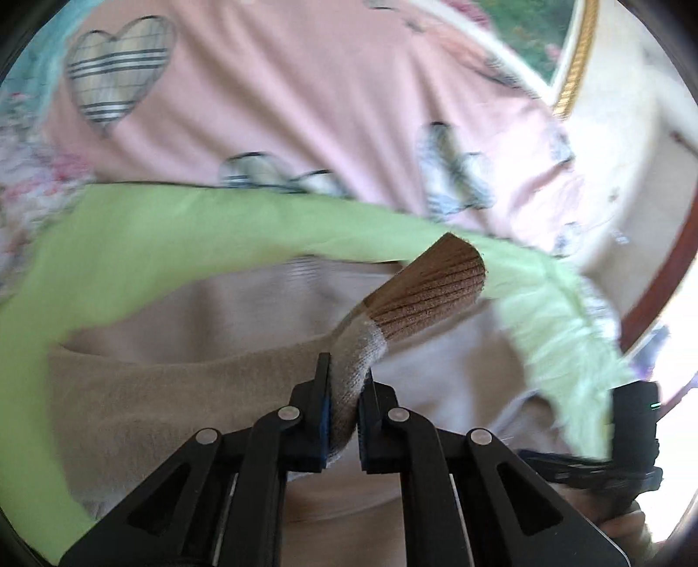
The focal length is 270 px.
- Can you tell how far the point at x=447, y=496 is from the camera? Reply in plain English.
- The distance between the lens and the point at x=447, y=496 is 5 centimeters.
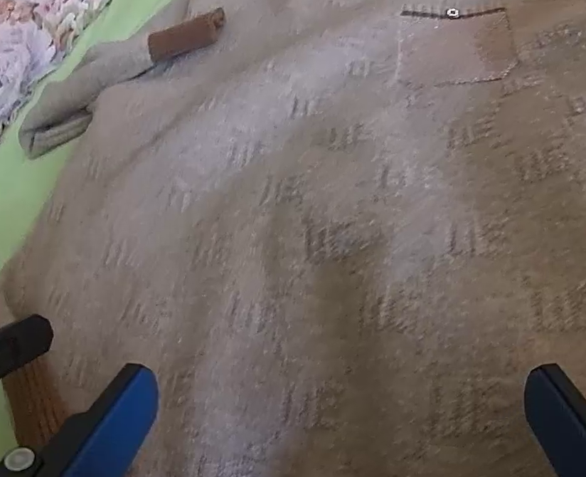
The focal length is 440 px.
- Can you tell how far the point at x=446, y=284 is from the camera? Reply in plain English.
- The distance between the lens and the point at x=446, y=284 is 15 centimeters.
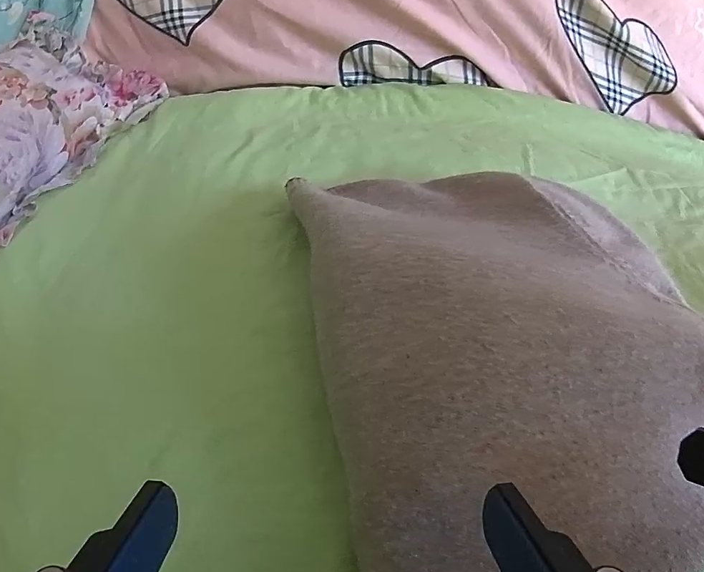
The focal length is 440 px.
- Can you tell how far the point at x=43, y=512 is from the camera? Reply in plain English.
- The distance between the lens and the point at x=43, y=512 is 15 centimeters.
